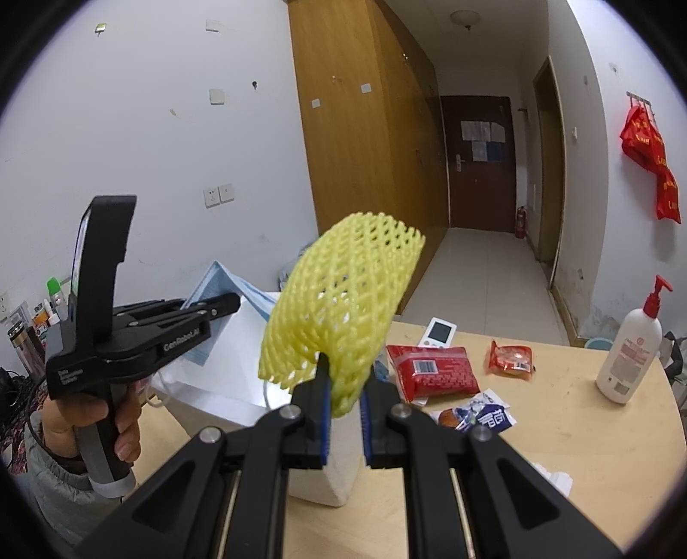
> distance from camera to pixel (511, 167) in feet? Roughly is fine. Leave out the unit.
9
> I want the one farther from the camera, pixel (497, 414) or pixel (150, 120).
pixel (150, 120)
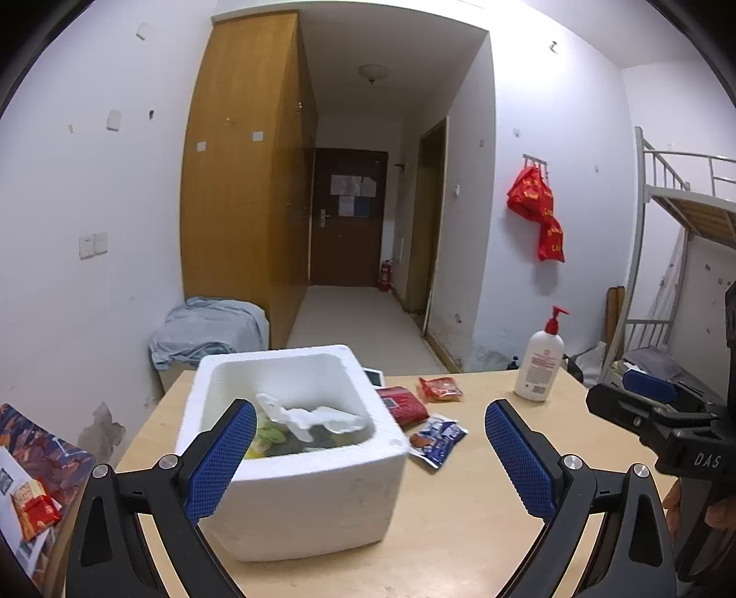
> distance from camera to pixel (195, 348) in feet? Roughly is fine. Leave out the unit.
4
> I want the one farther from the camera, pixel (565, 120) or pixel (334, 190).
pixel (334, 190)
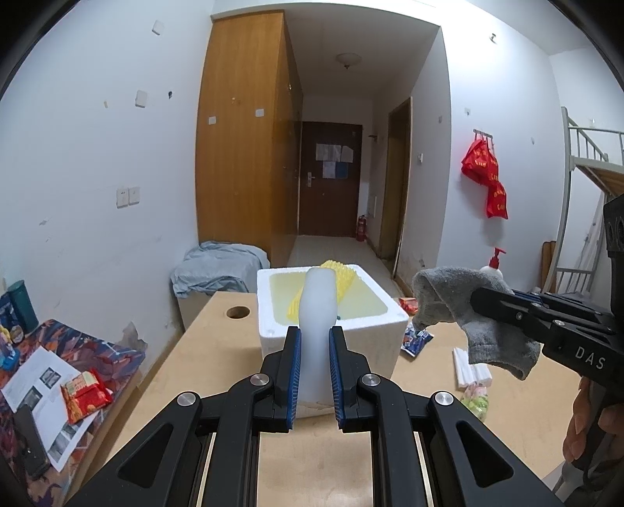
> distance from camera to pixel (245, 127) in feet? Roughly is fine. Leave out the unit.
5
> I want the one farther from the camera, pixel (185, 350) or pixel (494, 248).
pixel (494, 248)
